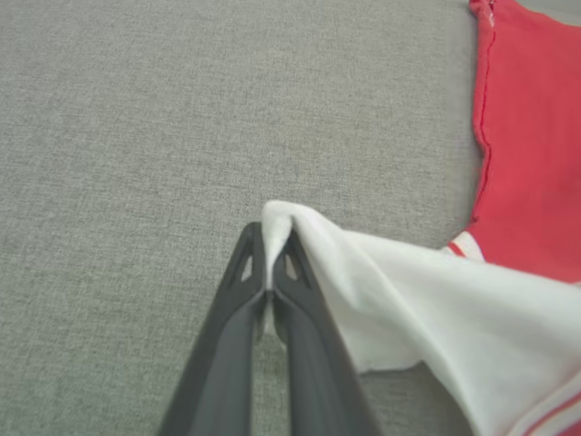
Let me know how far beyond the spot at <533, 378> the spot at <504, 163> sits along the viewing direction. In inches, please. Digits only.
3.5
Pick the nearer of the spot at <52, 42> and the spot at <471, 394>.
spot at <471, 394>
Give the depth of the spot at <127, 46> relative to the camera. In inches, please. Digits only.
8.7
Estimate how far from the lens the spot at <435, 108> is. In inches, please. Digits only.
8.7
How far from the camera would you say the spot at <471, 209> is (inches)? Digits only.
7.2
I'd like to know the distance between the spot at <127, 46> and the spot at <435, 108>. In inches, please. Digits only.
7.6
Between the spot at <533, 378> and the spot at <471, 209>, what's the distance (inches)? Digits only.
3.5
